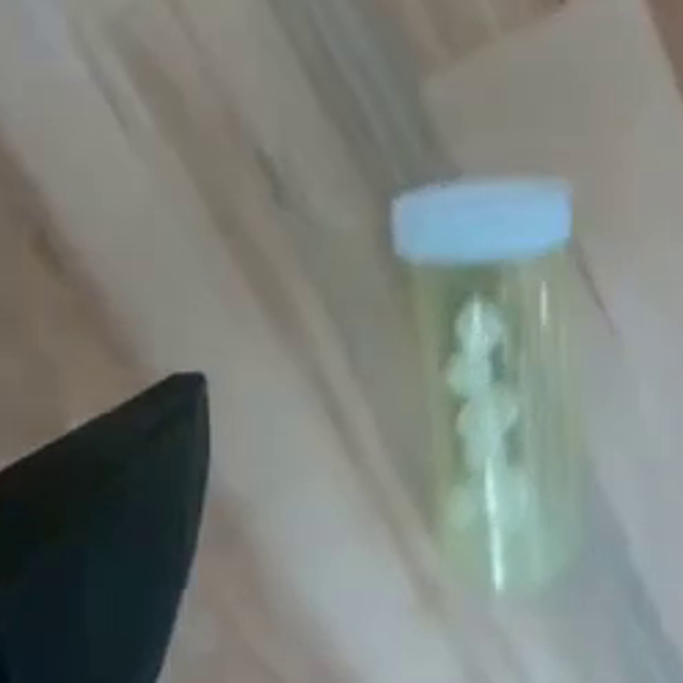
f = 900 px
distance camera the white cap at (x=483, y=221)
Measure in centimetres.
14.5
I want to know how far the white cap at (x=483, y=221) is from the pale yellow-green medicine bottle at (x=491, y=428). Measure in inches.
1.5
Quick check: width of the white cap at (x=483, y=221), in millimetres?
14
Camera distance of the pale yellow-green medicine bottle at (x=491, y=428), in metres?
0.158
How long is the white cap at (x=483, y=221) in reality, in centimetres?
3.0
